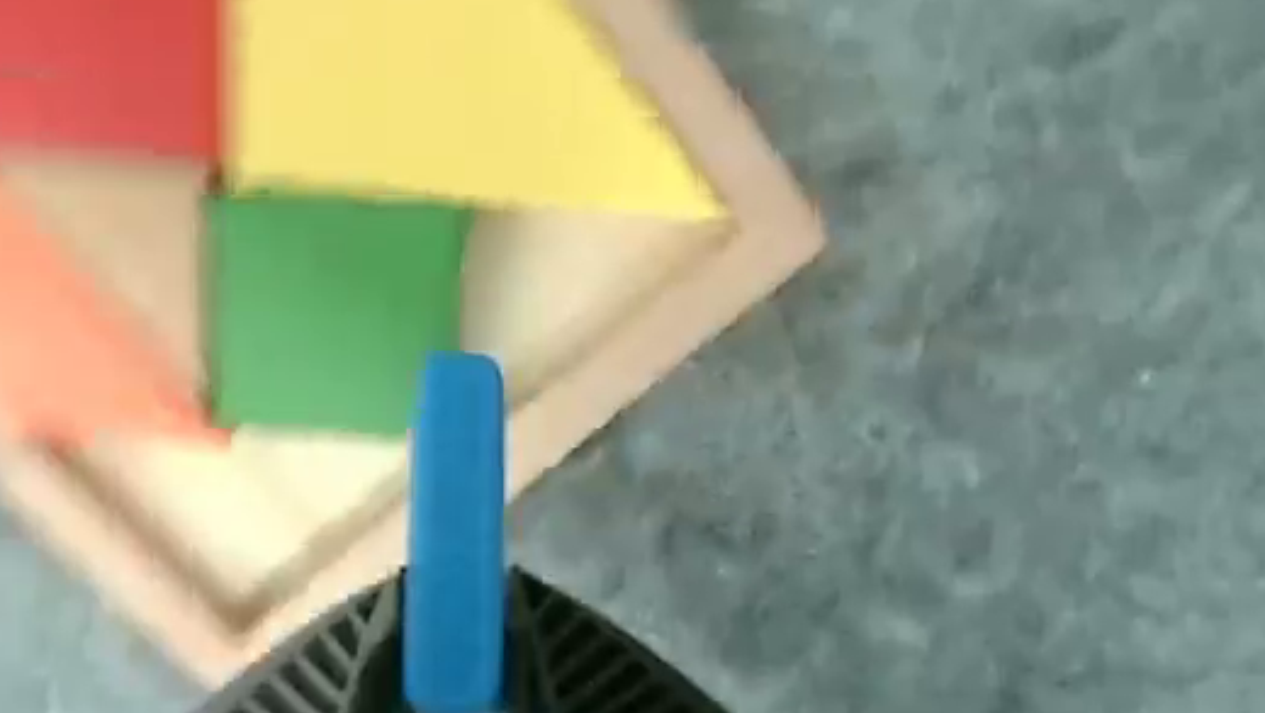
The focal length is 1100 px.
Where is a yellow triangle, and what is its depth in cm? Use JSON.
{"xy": [424, 54], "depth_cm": 15.1}
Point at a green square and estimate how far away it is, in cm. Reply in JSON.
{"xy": [334, 310], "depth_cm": 16.4}
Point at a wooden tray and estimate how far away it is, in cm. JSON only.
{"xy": [745, 271], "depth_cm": 15.9}
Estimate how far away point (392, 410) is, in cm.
16.8
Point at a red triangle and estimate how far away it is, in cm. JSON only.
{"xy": [32, 30], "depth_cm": 15.3}
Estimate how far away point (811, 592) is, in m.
0.186
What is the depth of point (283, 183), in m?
0.158
